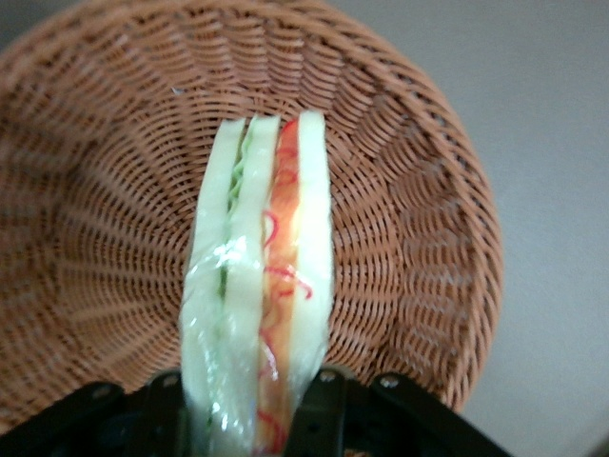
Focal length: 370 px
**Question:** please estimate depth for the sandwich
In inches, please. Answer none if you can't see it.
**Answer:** ~4.6 inches.

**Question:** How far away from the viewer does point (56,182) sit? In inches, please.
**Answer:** ~8.5 inches.

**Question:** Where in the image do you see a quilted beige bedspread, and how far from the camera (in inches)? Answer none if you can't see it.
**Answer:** none

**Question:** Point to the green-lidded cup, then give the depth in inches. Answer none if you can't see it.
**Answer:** none

